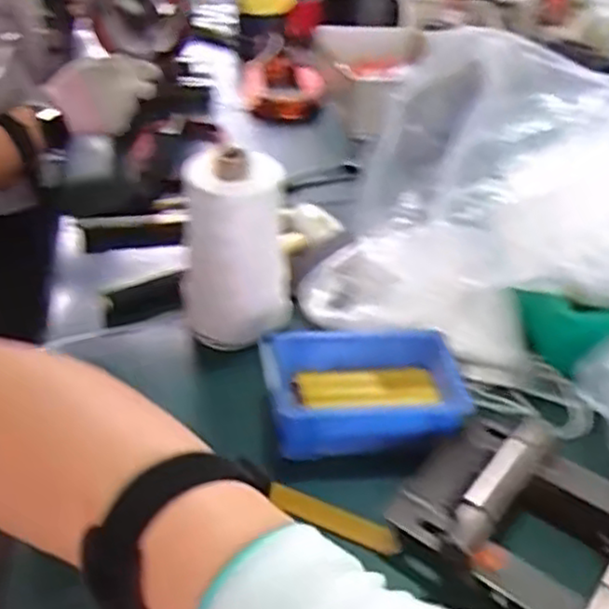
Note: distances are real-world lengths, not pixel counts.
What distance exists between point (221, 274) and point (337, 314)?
110mm

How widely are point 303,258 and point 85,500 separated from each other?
1.530ft

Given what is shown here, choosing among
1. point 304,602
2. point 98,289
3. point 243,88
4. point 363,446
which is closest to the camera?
point 304,602

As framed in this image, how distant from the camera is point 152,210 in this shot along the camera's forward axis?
2.799ft

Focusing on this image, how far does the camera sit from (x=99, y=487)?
0.312 meters

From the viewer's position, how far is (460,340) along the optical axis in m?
0.673

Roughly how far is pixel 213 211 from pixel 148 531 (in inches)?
14.31

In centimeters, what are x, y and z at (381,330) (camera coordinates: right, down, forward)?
(6.6, 2.2, 63.0)

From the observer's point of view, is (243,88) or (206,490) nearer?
(206,490)

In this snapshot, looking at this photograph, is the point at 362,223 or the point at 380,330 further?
the point at 362,223

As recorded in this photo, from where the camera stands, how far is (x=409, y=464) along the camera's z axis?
1.874ft

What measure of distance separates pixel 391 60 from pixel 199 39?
39.4cm

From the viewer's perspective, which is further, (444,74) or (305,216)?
(305,216)

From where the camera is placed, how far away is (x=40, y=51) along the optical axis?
1047 millimetres

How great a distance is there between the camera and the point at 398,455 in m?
0.575

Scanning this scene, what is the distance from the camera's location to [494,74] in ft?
2.102

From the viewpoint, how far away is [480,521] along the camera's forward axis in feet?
1.564

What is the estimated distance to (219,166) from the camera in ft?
1.987

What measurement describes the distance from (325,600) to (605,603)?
276mm

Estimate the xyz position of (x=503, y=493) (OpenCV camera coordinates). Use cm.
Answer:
(13.6, 13.0, 49.9)

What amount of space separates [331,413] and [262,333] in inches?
5.67

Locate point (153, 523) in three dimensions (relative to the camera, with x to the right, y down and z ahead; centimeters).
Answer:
(-5.6, 8.1, 26.4)

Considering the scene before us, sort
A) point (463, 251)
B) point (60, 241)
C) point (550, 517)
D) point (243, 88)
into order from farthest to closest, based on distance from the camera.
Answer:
point (243, 88) → point (60, 241) → point (463, 251) → point (550, 517)
